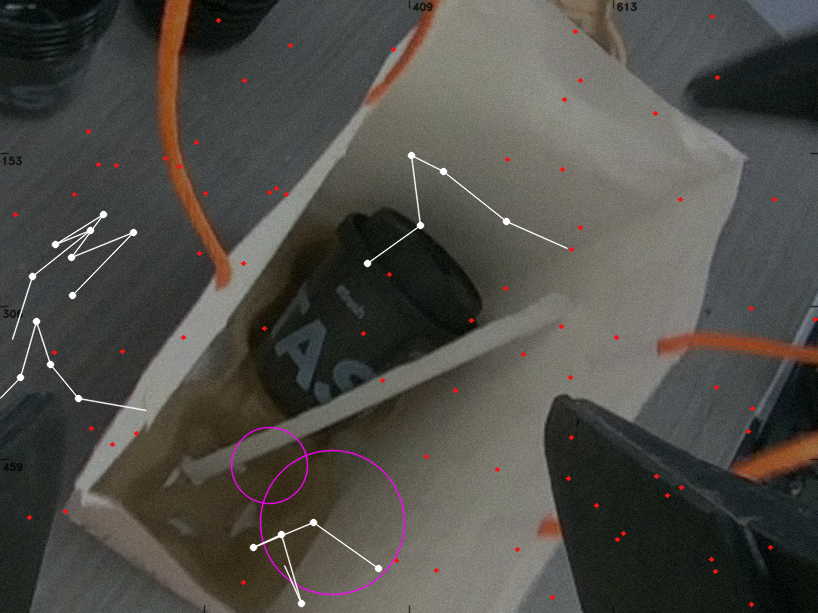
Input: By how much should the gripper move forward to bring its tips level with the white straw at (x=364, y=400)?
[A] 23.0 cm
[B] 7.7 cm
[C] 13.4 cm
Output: C
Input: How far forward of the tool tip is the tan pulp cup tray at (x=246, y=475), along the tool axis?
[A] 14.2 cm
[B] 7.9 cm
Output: A
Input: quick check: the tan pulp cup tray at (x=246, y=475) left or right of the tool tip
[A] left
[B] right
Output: A
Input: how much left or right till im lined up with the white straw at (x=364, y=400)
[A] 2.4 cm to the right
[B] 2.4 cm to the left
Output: A
